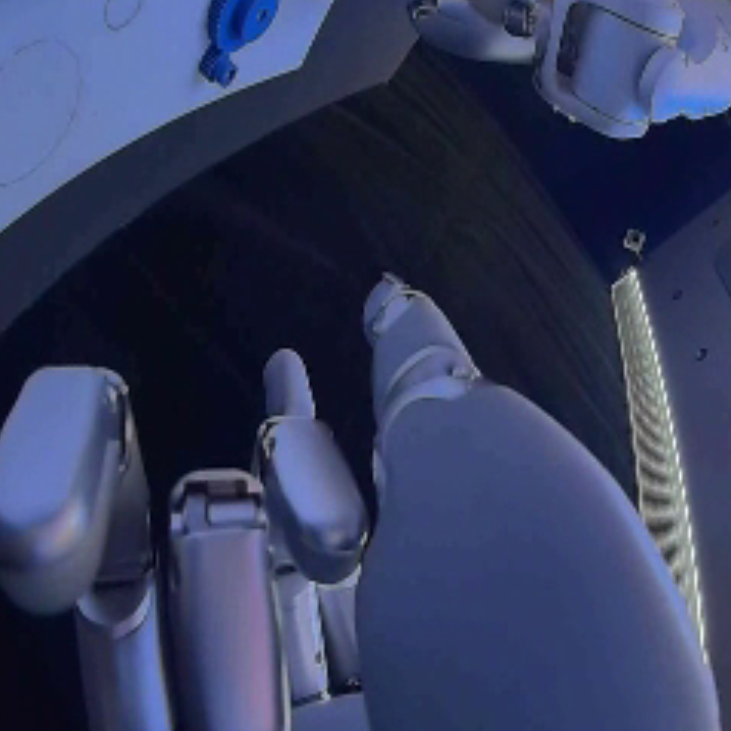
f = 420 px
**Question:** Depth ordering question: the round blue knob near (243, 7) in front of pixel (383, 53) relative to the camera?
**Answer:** Yes.

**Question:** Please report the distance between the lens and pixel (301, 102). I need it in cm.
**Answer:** 51.4 centimetres.

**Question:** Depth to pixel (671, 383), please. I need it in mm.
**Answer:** 1673 millimetres.

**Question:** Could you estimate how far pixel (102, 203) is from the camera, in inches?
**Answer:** 10.8 inches.

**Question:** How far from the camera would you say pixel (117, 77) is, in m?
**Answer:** 0.195 metres.

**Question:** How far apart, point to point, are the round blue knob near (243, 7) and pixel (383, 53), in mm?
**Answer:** 494 millimetres.

